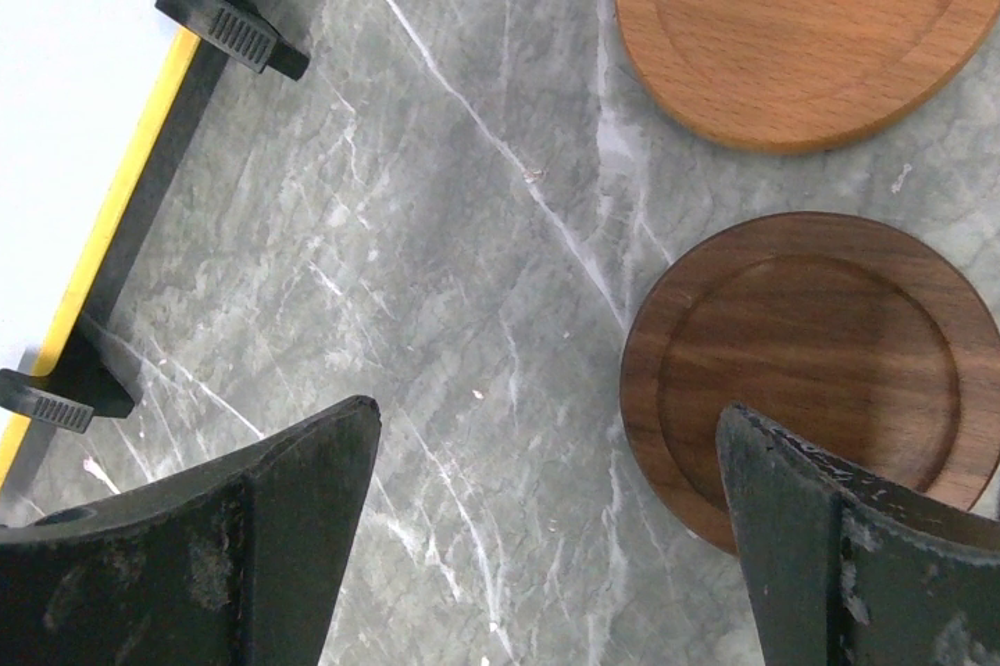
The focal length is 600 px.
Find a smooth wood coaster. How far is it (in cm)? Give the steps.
Pixel: (814, 322)
Edge pixels: (622, 407), (999, 338)
Span in pixels = sqrt((999 - 622)^2 + (407 - 338)^2) = 383 px
Real span: about 8.8 cm
Depth = focal length * real span / span in pixels = 600 * 8.8 / 383 = 13.8 cm
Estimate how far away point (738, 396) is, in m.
0.152
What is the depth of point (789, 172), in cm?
15.0
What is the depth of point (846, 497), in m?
0.085
